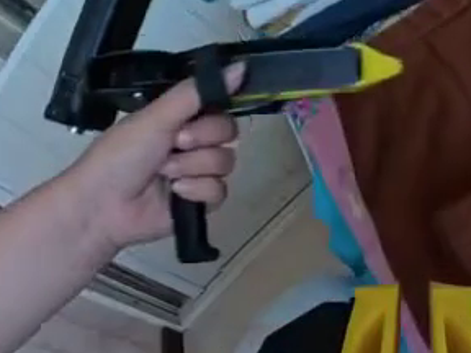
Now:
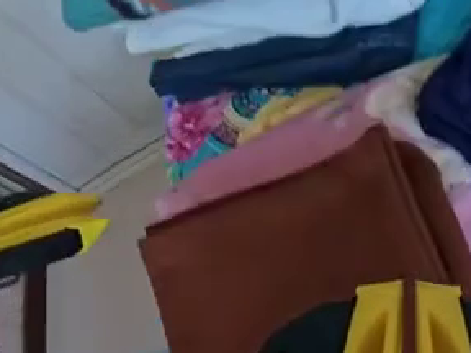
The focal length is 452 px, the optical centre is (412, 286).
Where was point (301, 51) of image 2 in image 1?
out of view
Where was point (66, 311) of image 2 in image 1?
out of view
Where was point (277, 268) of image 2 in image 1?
[439, 56]
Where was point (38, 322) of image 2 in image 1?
out of view
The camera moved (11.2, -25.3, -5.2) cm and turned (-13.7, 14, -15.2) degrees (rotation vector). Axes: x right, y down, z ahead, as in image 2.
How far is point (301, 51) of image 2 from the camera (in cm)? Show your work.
Same point in image 1: out of view, so can't triangulate
Depth by eye ≈ 43.9 cm
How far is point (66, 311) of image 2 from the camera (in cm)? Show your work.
Same point in image 1: out of view, so can't triangulate
Depth by eye ≈ 126.1 cm
